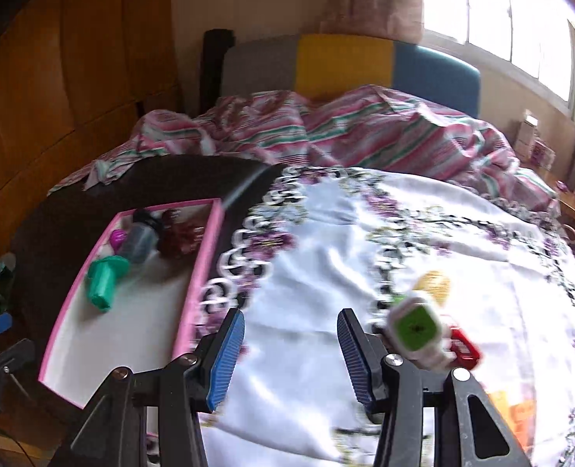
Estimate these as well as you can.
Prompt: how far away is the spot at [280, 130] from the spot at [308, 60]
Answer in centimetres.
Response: It's about 44.0 centimetres.

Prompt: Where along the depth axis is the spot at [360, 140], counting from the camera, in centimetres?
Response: Its depth is about 58.6 centimetres.

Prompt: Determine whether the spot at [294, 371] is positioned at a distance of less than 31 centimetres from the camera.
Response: Yes.

